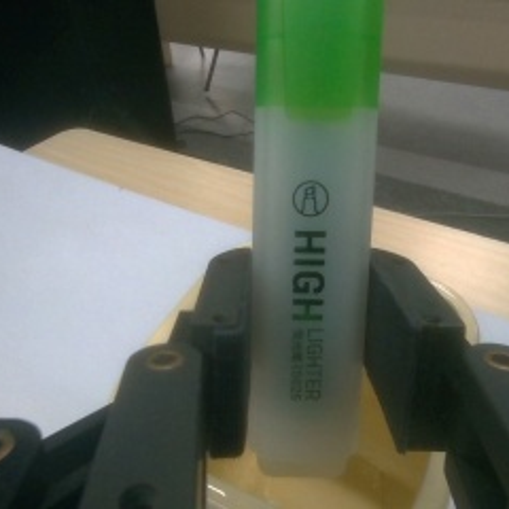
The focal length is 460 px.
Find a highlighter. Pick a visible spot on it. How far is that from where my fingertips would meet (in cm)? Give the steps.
Where the fingertips would meet: pixel (300, 281), depth ≈ 11.2 cm
Highlighter: pixel (319, 34), depth ≈ 7.9 cm
Forward = object depth - fingertip depth = 7.9 - 11.2 = -3.3 cm
Right of the fingertips ≈ 0.1 cm
Down from the fingertips ≈ -4.4 cm
Total distance = √(forward² + right² + down²) = √((-3.3)² + 0.1² + (-4.4)²) = 5.5 cm
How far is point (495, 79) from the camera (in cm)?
133.9
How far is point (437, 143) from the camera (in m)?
1.81
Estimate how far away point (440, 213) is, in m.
1.48
